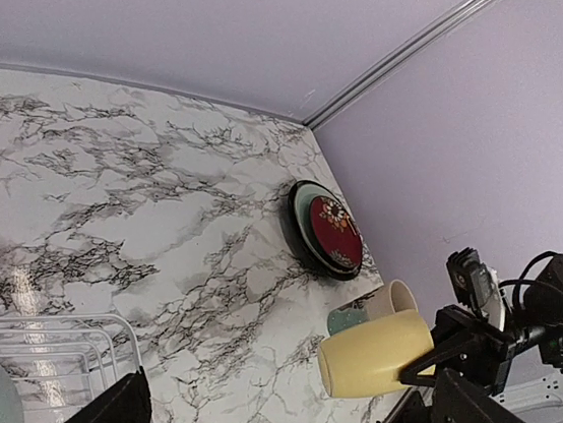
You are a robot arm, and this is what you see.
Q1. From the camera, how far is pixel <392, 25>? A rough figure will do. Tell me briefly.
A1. Pixel <392, 25> lies at roughly 0.67 metres from the camera.

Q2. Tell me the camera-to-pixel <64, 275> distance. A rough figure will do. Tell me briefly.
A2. Pixel <64, 275> is at a depth of 0.32 metres.

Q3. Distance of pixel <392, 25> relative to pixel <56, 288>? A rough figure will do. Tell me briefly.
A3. The vector from pixel <56, 288> to pixel <392, 25> has a length of 0.79 metres.

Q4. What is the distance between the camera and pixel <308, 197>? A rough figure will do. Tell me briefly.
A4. From the viewpoint of this photo, pixel <308, 197> is 0.67 metres away.

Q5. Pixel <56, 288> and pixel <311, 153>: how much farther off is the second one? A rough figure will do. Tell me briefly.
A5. Pixel <311, 153> sits deeper in the scene than pixel <56, 288>, by 0.55 metres.

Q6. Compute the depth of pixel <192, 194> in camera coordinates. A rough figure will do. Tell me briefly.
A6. The camera is separated from pixel <192, 194> by 0.51 metres.

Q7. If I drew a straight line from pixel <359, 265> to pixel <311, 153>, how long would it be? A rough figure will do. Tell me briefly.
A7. Pixel <359, 265> and pixel <311, 153> are 0.31 metres apart.

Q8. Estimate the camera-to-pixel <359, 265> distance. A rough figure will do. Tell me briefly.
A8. The z-distance from the camera to pixel <359, 265> is 0.69 metres.

